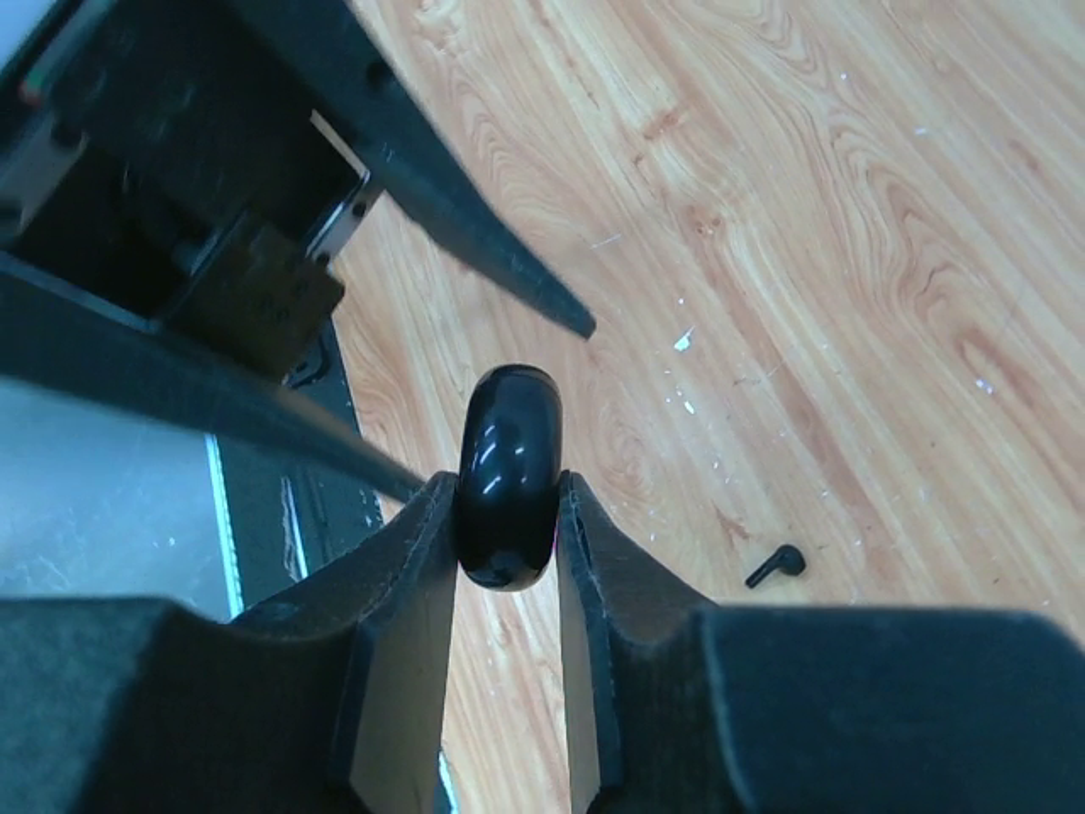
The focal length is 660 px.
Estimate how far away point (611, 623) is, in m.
0.069
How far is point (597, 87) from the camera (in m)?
0.493
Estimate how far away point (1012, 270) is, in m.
0.354
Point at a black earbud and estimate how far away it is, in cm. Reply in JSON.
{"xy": [511, 457], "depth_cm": 12.5}
